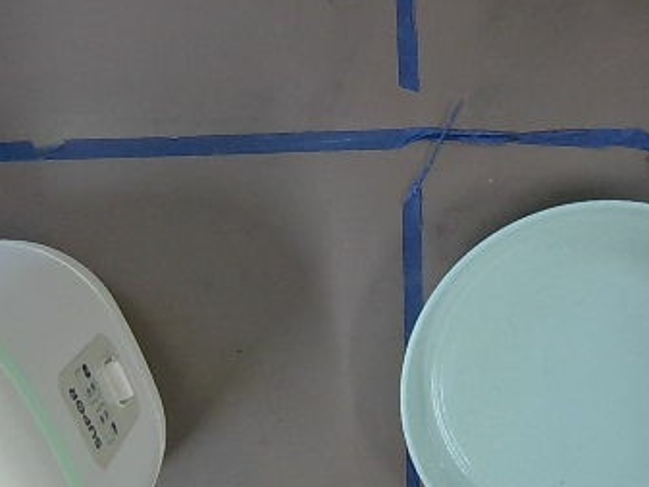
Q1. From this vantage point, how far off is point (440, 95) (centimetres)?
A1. I'd say 44.0 cm.

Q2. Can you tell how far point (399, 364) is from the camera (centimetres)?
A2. It's 47.1 cm away.

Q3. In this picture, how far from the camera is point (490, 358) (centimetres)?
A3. Looks like 45.6 cm.

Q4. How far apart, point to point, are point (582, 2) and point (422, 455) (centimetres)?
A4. I get 24.0 cm.

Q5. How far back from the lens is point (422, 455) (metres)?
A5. The camera is 0.456 m from point (422, 455).

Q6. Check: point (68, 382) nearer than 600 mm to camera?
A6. yes

